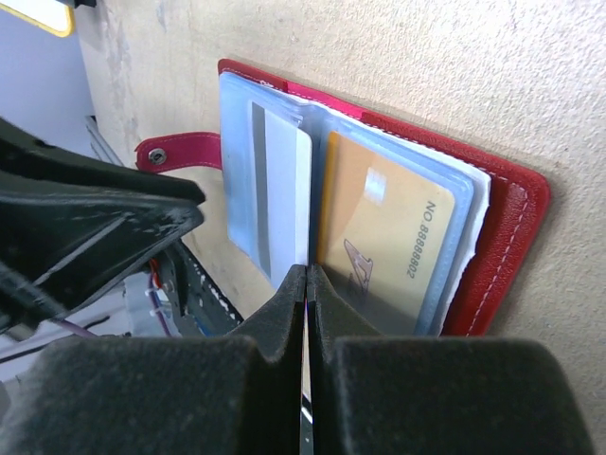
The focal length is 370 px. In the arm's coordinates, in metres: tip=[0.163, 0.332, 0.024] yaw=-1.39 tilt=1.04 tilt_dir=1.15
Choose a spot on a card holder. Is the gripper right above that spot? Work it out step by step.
Card holder: at (518, 190)
Going straight down, the gripper lands at: (333, 263)
Offset right in the picture ≈ 0.071 m
Offset up in the picture ≈ 0.048 m
Picture right, in the arm's axes = (cos(yaw), sin(yaw)) = (cos(-1.39), sin(-1.39)) = (0.180, -0.984)
Picture up, in the arm's axes = (-sin(yaw), cos(yaw)) = (0.984, 0.180)
Move = offset right · picture right + offset up · picture up = 0.071 · (0.180, -0.984) + 0.048 · (0.984, 0.180) = (0.060, -0.061) m
Goal = tip + move = (0.163, 0.332) + (0.060, -0.061) = (0.223, 0.271) m
Length of the move = √(0.060² + (-0.061)²) = 0.086 m
Lined up (within 0.02 m)? 0.086 ≥ 0.02, so no
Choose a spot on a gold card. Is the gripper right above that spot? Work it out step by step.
Gold card: at (385, 215)
Going straight down, the gripper lands at: (333, 263)
Offset right in the picture ≈ 0.037 m
Offset up in the picture ≈ 0.033 m
Picture right, in the arm's axes = (cos(yaw), sin(yaw)) = (cos(-1.39), sin(-1.39)) = (0.180, -0.984)
Picture up, in the arm's axes = (-sin(yaw), cos(yaw)) = (0.984, 0.180)
Move = offset right · picture right + offset up · picture up = 0.037 · (0.180, -0.984) + 0.033 · (0.984, 0.180) = (0.039, -0.030) m
Goal = tip + move = (0.163, 0.332) + (0.039, -0.030) = (0.202, 0.302) m
Length of the move = √(0.039² + (-0.030)²) = 0.049 m
Lined up (within 0.02 m)? 0.049 ≥ 0.02, so no
